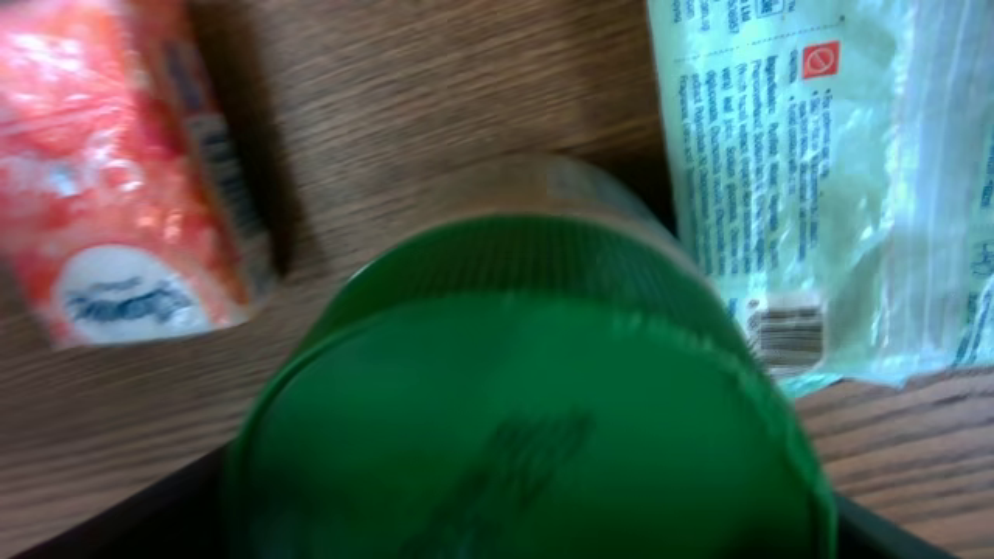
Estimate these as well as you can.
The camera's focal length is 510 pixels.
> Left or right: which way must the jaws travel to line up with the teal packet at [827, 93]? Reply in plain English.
Aligning the TCP with the teal packet at [827, 93] requires a shift to the right.
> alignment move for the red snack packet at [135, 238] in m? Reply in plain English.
To aim the arm at the red snack packet at [135, 238], jog it 0.078 metres left and 0.034 metres up.
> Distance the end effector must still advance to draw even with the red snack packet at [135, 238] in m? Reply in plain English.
Along where the gripper points, the separation between its tips and the red snack packet at [135, 238] is 0.030 metres.
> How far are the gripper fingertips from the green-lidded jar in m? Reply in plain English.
The green-lidded jar sits 0.050 metres from the gripper's fingertips.
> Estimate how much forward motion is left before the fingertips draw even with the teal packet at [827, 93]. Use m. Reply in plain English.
Only counting the approach direction, the teal packet at [827, 93] is forward of the fingertip plane by 0.020 metres.
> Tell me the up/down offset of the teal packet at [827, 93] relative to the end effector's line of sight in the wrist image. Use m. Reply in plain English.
Relative to where the jaws point in the wrist view, the teal packet at [827, 93] is 0.064 metres up.
